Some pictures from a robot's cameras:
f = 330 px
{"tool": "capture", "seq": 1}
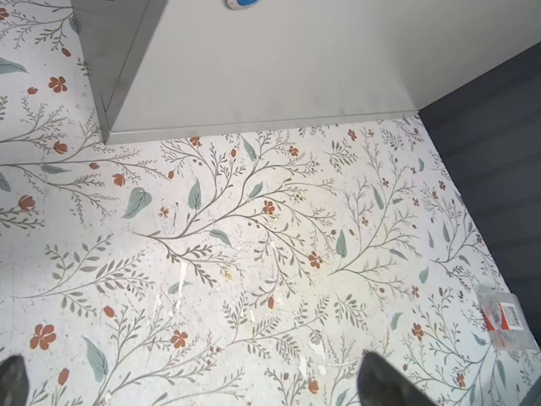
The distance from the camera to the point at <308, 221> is 411 mm.
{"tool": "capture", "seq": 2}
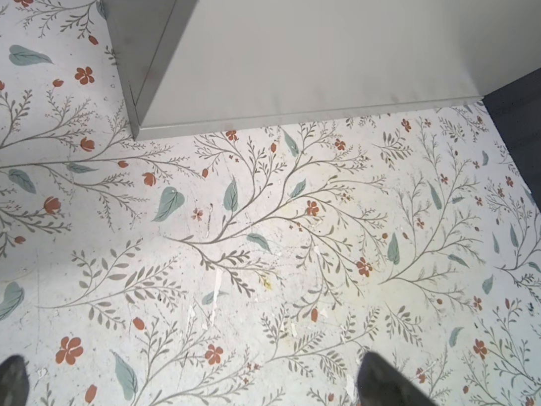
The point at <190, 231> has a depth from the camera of 271 mm.
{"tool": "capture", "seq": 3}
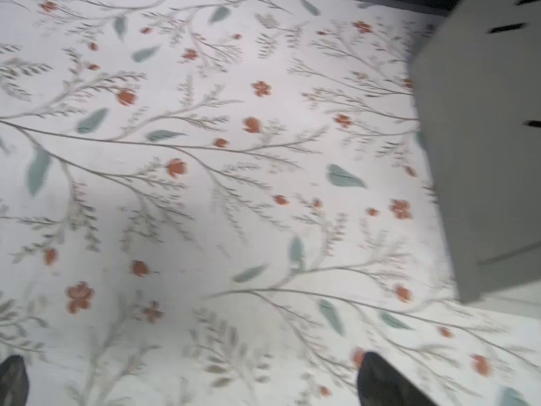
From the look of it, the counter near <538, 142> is 226 mm from the camera.
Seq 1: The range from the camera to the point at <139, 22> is 190 mm.
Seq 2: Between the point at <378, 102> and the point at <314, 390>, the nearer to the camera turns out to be the point at <314, 390>.
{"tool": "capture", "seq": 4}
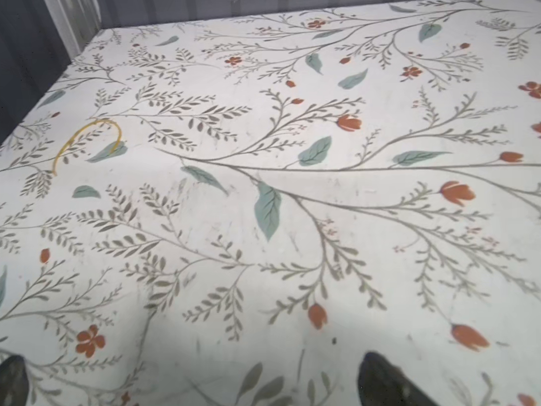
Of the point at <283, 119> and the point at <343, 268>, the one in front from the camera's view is the point at <343, 268>.
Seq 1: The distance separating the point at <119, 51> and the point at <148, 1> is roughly 58 mm.
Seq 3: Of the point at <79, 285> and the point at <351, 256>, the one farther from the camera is the point at <351, 256>.
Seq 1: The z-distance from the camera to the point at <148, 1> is 178 mm.
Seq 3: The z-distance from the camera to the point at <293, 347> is 215 mm.
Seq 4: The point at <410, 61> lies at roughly 287 mm from the camera.
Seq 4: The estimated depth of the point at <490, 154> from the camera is 223 mm.
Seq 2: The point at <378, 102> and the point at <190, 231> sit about 266 mm from each other.
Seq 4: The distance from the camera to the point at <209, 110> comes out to 261 mm.
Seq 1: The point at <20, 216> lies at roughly 218 mm from the camera.
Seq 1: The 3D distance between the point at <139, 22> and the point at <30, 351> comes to 218 mm.
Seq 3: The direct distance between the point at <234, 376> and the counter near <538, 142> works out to 211 mm.
